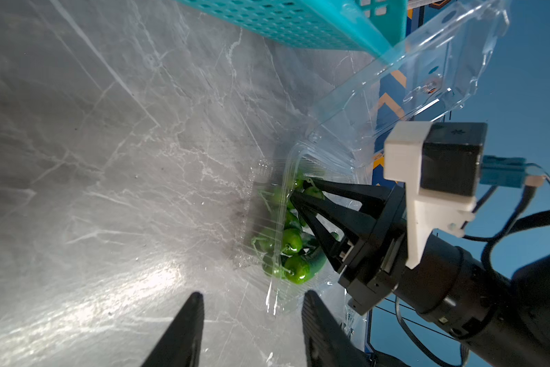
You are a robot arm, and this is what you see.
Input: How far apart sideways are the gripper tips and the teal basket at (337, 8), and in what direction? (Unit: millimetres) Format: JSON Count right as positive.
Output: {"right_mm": 45}
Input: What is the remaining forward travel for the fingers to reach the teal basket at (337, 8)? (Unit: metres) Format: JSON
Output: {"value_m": 0.089}
